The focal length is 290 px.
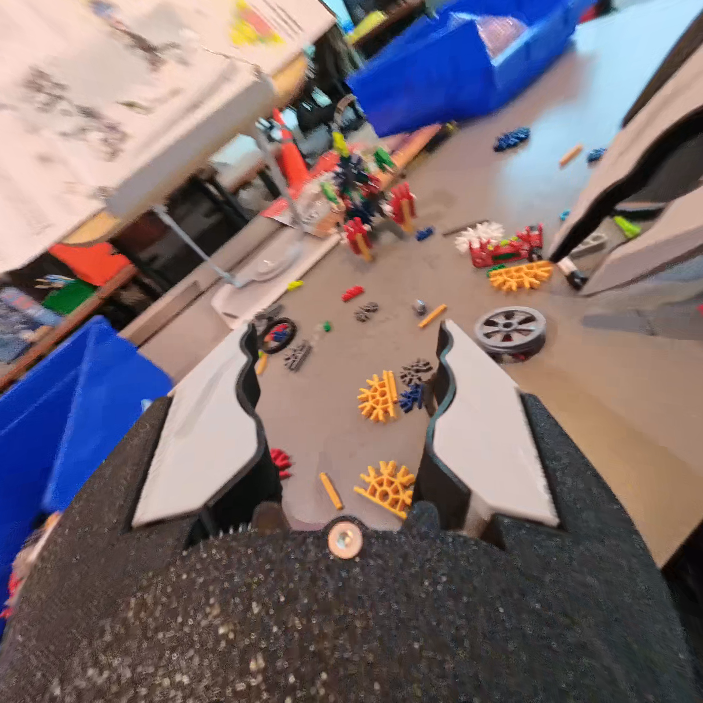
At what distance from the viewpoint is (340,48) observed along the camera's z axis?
2.92 meters

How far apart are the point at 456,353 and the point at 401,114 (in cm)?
56.7

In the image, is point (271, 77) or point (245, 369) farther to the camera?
point (271, 77)

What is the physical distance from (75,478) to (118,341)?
0.695 feet

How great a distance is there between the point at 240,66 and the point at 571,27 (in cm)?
44.2

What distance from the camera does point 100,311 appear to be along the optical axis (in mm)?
1569

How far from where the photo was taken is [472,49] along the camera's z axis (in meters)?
0.35

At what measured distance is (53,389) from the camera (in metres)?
0.33

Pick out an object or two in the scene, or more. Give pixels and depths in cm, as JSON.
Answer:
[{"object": "grey wheel", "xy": [509, 334], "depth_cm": 17.8}, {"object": "blue connector", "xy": [412, 395], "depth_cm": 18.9}, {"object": "yellow rod", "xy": [331, 490], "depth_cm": 17.7}, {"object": "grey table", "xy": [570, 418], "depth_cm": 14.4}]

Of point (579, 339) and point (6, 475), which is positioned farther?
point (6, 475)

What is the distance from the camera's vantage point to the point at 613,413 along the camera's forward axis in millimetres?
137

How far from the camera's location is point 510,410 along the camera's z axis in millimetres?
82

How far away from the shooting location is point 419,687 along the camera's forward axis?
0.122 ft

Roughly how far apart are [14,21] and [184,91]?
0.21 m

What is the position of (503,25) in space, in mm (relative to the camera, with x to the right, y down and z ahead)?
(220, -472, 426)

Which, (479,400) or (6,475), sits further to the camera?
(6,475)

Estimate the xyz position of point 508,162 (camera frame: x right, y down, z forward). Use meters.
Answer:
(0.164, -0.197, 0.308)

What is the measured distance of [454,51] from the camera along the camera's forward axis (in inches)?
14.43
